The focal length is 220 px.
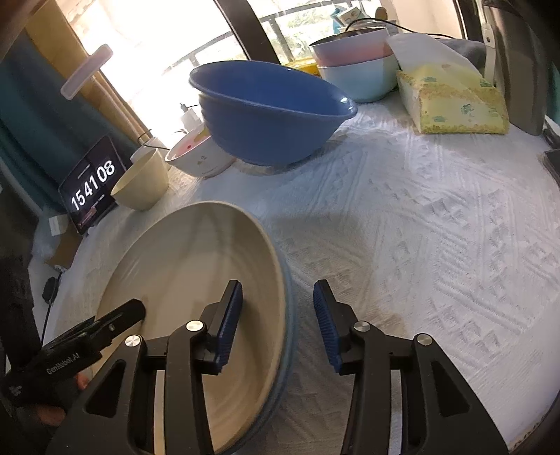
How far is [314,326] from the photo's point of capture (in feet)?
0.373

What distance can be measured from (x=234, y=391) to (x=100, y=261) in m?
0.372

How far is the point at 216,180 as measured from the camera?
276mm

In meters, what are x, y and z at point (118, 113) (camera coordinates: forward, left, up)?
(0.360, 0.384, 0.279)

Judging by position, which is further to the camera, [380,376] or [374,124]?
[374,124]

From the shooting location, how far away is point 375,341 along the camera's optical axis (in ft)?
0.220

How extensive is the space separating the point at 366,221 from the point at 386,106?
0.190m

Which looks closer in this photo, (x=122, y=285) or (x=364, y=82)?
(x=122, y=285)

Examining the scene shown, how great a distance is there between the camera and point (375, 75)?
19.3 centimetres

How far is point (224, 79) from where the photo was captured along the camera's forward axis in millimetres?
193

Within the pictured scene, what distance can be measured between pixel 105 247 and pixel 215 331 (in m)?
0.401

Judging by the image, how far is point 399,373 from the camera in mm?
76

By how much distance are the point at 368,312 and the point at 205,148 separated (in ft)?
0.767

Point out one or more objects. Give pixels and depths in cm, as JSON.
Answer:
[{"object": "cream bowl", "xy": [144, 182], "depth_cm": 28.8}, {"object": "blue bowl", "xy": [270, 116], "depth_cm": 13.0}, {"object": "pink-lined bowl", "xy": [196, 154], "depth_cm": 23.5}]

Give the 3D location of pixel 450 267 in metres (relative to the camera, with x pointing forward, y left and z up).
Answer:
(0.094, -0.101, -0.023)

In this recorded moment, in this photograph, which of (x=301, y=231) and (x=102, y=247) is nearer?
(x=301, y=231)

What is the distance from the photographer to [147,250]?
0.579 feet

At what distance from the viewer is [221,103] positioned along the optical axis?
0.128 meters
